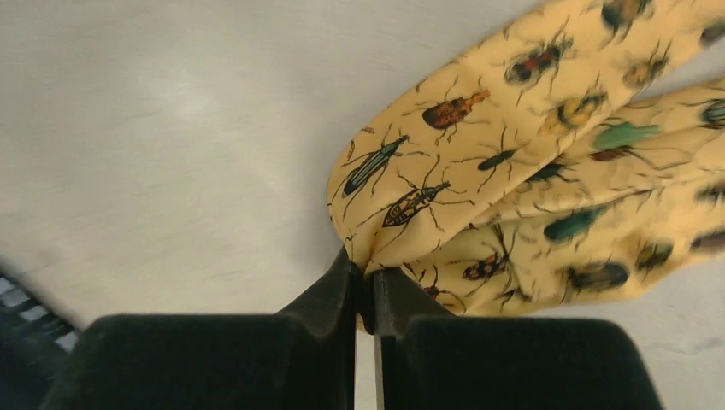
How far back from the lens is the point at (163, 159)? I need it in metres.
Roughly 0.145 m.
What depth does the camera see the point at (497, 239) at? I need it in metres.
Roughly 0.143 m.
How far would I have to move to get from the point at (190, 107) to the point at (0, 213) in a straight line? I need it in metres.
Straight line: 0.092 m.
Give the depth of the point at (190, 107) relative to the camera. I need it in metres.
0.139 m, roughly.
